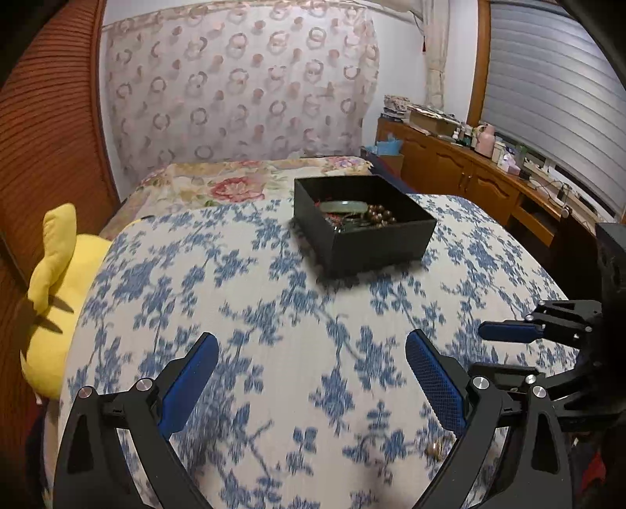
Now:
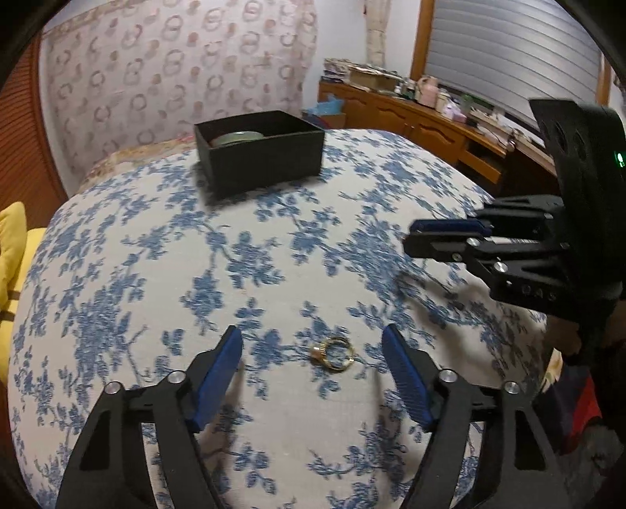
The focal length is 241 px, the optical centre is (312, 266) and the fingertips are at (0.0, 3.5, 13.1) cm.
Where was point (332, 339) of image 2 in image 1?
[442, 437]
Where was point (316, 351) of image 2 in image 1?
[433, 447]
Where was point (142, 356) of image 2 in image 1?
[270, 452]
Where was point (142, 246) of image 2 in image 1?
[250, 323]
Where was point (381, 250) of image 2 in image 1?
[476, 352]
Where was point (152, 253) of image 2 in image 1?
[264, 336]
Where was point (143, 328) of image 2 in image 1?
[268, 422]
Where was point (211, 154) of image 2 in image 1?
[335, 237]
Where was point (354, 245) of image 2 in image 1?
[457, 346]
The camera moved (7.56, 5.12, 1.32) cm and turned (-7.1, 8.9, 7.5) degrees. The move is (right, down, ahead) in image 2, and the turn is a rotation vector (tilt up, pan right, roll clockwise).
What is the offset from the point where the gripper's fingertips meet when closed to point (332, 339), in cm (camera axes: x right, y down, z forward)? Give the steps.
Match in image 1: (442, 437)
Lens distortion: too large to triangulate
Depth by eye: about 14.0 cm
Right of the camera: about 1.2 cm
Down from the camera: about 4.4 cm
Offset = (right, down, depth) - fingertips = (1.2, 4.4, 14.0) - (0.0, 3.5, 13.1) = (1.2, 0.9, 0.9) cm
Between the fingers? maybe
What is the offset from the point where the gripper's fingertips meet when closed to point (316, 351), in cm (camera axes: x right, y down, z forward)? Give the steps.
Match in image 1: (433, 447)
Lens distortion: too large to triangulate
Depth by eye: about 12.8 cm
Right of the camera: about 0.2 cm
Down from the camera: about 4.7 cm
Offset = (right, down, depth) - fingertips = (0.2, 4.7, 12.8) - (0.0, 3.5, 13.1) = (0.2, 1.2, -0.3) cm
Between the fingers? maybe
